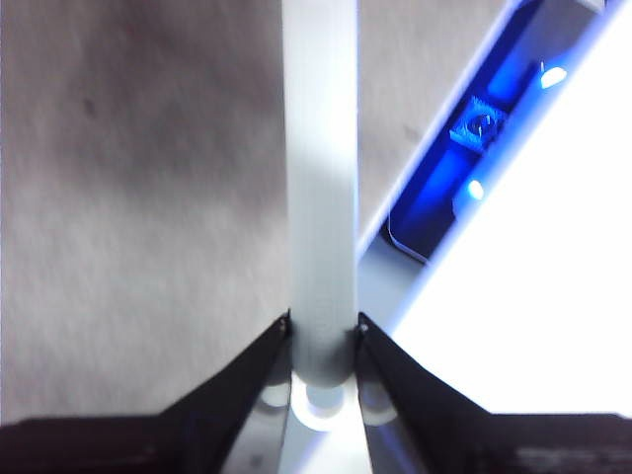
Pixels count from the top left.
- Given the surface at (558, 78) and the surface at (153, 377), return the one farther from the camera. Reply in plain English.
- Measured from the camera, the farther of the surface at (558, 78) and the surface at (153, 377) is the surface at (153, 377).
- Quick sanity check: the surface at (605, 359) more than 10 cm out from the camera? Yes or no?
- yes
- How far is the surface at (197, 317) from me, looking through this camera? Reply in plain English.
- From the viewpoint of this photo, the surface at (197, 317) is 24.1 cm away.
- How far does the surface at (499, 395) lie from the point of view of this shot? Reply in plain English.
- The range from the camera to the surface at (499, 395) is 23.8 cm.
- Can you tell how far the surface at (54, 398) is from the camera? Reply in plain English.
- Looking through the camera, the surface at (54, 398) is about 25.9 cm away.
